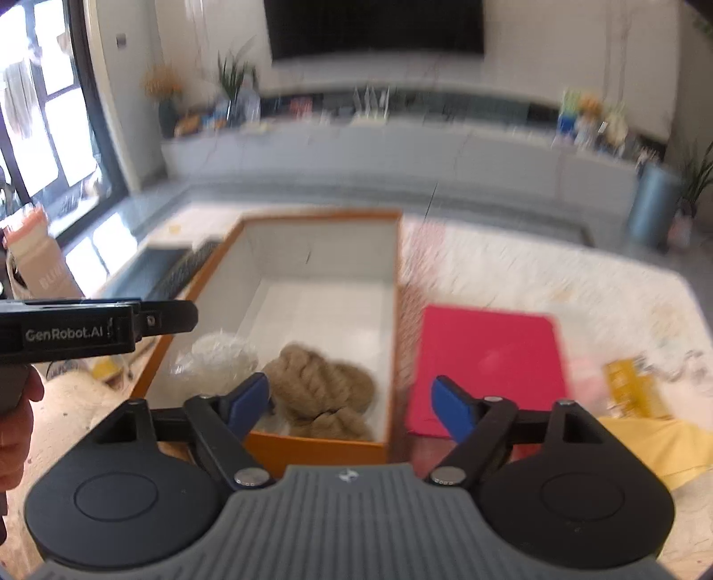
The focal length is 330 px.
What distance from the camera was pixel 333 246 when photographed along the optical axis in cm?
43.7

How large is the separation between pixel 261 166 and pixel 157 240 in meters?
1.508

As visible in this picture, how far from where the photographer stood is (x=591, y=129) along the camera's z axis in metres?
1.186

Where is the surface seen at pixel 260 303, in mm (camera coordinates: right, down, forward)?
(-128, 2, 457)

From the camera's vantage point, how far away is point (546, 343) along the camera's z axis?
23.2 centimetres

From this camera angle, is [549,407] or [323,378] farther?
[323,378]

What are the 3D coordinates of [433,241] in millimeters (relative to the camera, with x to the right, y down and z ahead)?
(136, -101, 541)

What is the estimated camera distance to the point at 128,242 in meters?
1.617

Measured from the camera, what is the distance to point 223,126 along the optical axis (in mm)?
1883

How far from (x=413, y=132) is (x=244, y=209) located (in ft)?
3.849

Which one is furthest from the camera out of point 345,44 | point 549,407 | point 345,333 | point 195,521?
point 345,44

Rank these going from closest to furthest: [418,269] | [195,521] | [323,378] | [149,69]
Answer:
1. [195,521]
2. [323,378]
3. [418,269]
4. [149,69]

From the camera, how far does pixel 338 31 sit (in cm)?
134.2

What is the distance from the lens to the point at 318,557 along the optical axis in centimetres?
4.0

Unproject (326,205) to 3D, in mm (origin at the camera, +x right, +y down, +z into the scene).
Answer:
(-118, -460, 1547)

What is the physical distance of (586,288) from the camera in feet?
1.415

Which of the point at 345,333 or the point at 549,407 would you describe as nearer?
the point at 549,407

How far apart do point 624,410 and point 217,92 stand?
8.481ft

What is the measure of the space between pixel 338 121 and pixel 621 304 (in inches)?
65.40

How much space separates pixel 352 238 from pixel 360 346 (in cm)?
13.9

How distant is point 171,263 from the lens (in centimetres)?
54.4

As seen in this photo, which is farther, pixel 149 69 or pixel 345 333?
pixel 149 69

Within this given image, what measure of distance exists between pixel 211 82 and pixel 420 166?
1.602m
